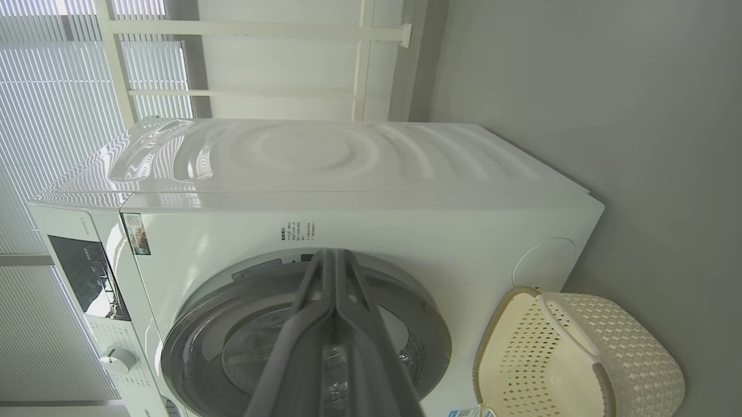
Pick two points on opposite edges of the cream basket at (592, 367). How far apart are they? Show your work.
Real size ≈ 31.0 cm
Edge pixels: (473, 367), (679, 367)
Size in the image = 679 - 473 = 206 px
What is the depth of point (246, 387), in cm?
63.0
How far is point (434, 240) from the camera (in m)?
0.497
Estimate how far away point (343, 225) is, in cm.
46.9
